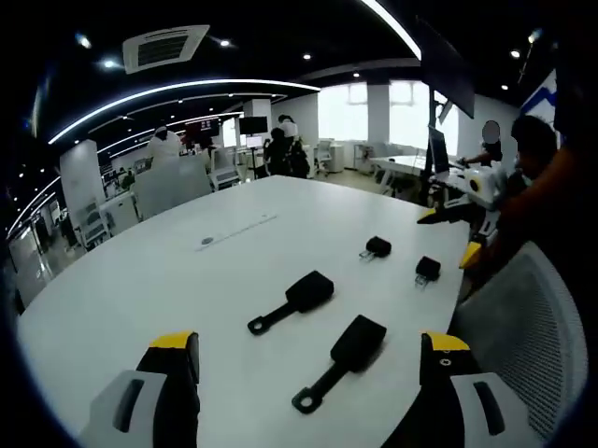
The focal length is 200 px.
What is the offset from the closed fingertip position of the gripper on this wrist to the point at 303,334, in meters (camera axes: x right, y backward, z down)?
(-0.011, -0.154, 0.083)

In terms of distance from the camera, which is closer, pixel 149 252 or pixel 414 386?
pixel 414 386

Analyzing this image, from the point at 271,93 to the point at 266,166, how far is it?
4.041m

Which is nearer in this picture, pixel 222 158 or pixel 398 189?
pixel 398 189

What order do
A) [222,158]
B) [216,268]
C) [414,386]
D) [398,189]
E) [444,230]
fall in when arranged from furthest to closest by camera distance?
[222,158]
[398,189]
[444,230]
[216,268]
[414,386]

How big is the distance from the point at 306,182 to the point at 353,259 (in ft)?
2.351

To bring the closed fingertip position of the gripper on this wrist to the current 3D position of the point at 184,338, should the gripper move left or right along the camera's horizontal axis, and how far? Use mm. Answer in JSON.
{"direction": "left", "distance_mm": 70}

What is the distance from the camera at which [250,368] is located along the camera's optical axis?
0.716 feet

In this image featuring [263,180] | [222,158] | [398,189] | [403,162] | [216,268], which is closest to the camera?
[216,268]

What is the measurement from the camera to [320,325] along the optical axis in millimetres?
284

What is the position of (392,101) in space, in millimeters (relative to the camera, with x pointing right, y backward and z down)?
(2030, -3595, -3320)

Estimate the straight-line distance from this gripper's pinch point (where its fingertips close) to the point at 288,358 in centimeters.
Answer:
16.1

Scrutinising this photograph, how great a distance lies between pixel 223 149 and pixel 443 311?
308.7 centimetres

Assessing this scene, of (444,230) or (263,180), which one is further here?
(263,180)

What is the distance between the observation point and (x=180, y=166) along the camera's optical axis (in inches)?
36.44

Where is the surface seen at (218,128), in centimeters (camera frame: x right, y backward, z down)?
(-161.6, -287.5, -198.6)

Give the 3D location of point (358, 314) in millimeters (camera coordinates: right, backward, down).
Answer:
(81, -299, 122)

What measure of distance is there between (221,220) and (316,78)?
19.358 feet

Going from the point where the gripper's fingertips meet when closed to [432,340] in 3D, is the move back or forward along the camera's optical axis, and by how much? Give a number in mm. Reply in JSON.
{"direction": "back", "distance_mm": 35}

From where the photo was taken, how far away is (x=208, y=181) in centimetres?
104.9

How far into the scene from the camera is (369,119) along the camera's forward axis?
419.6cm

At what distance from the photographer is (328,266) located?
41.1 cm

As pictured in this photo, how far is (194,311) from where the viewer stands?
300 millimetres

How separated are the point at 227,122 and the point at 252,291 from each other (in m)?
7.142

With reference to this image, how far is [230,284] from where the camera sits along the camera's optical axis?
367 millimetres

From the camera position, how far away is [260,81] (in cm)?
394.8

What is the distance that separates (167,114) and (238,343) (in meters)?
7.425
